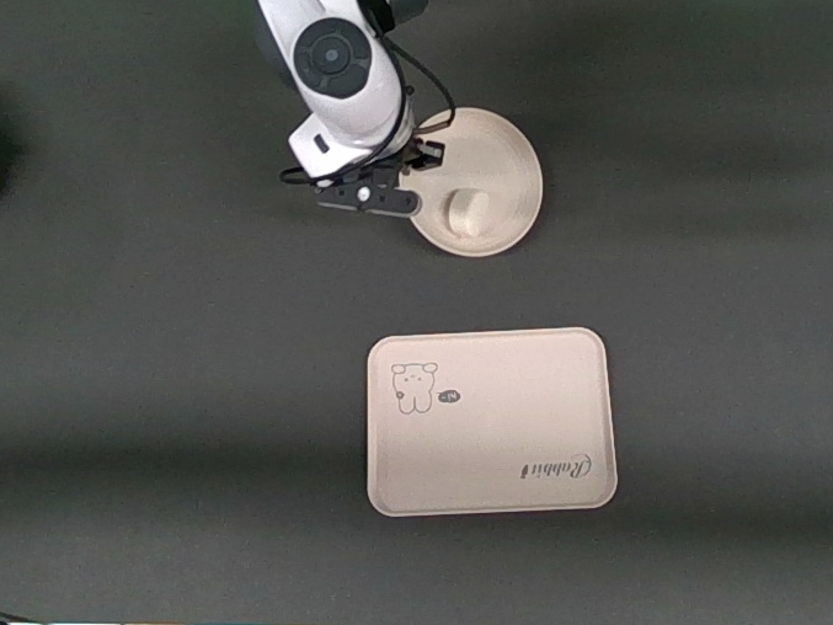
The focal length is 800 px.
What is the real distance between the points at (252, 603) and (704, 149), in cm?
81.9
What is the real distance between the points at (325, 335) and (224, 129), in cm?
34.2
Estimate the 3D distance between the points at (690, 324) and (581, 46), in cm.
43.4
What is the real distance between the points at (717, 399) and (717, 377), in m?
0.03
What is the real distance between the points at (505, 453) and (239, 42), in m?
0.71
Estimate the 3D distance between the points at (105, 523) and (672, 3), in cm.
104.7
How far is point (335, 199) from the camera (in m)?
1.12
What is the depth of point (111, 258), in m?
1.10
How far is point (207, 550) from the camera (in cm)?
97.0
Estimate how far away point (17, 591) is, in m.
0.96
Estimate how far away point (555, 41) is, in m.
1.20
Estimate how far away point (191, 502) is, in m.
0.99
